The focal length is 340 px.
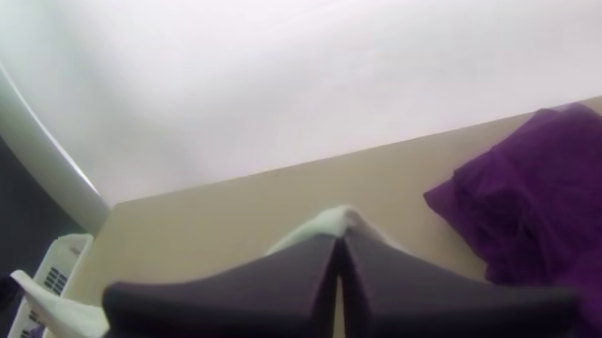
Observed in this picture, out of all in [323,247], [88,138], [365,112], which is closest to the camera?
[323,247]

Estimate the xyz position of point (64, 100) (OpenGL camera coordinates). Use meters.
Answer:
(-0.722, 0.191, -0.824)

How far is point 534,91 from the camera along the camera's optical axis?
0.489 meters

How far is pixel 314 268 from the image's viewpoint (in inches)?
2.67

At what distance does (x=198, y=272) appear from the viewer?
0.514m

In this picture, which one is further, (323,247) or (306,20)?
(306,20)

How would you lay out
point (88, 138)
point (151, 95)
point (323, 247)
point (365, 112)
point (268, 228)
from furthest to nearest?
1. point (88, 138)
2. point (151, 95)
3. point (365, 112)
4. point (268, 228)
5. point (323, 247)

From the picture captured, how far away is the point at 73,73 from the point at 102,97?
11.9 cm

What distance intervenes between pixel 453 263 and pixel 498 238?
2.93 inches

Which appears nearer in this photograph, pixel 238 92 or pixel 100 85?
pixel 238 92

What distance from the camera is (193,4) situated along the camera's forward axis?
0.542 meters

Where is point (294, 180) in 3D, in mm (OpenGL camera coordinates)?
(-12, -20, -565)

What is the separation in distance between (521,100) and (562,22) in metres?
0.167

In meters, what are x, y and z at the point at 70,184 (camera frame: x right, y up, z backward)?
(-1.009, -0.082, -1.223)

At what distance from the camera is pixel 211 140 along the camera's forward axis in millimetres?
778

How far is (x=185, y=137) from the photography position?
0.797 meters

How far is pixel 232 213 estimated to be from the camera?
58.5 centimetres

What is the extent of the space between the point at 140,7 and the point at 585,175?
0.747 meters

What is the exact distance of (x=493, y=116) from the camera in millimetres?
549

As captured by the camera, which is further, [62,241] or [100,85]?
[62,241]

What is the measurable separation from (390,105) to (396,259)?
560 millimetres

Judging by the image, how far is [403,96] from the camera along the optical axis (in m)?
0.573

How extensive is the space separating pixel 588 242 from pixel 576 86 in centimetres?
43.5
